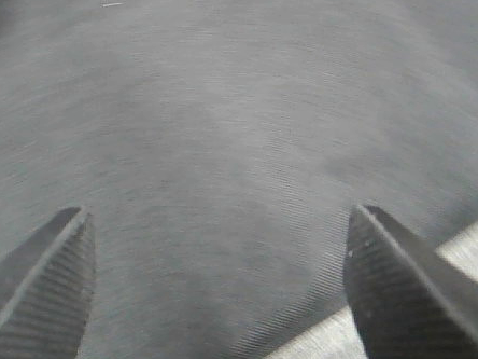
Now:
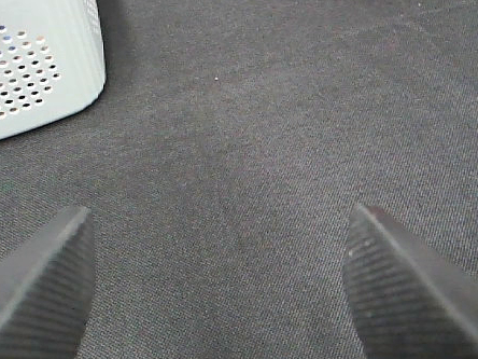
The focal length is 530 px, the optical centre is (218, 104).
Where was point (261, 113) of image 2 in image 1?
[164, 38]
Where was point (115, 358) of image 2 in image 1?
hidden
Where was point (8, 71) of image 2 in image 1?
out of view
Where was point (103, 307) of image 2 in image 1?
hidden
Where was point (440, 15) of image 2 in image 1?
out of view
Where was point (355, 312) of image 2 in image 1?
on the gripper
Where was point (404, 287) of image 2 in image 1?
on the gripper
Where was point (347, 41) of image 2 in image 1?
out of view
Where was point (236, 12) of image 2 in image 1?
out of view
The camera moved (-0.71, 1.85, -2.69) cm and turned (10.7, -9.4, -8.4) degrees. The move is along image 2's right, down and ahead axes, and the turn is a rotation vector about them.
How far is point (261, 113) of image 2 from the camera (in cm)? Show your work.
Match in image 1: (164, 38)
Lens distortion: small
With the camera's turn undone = (164, 38) rotated by (-10.7, 9.4, 8.4) degrees = (254, 137)
Disparity in y = 137 − 113 = 24 px
Pixels from centre = 137 − 104 = 33 px
Depth = (focal length × move down − pixels from centre × move ahead) ÷ disparity = (530 × 1.85 − 33 × (-2.69)) ÷ 24 = (980.5 − (-88.77)) ÷ 24 = 1069.27 ÷ 24 = 44.6 cm
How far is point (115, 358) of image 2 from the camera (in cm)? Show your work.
Match in image 1: hidden, so can't triangulate
Depth by eye ≈ 33.5 cm
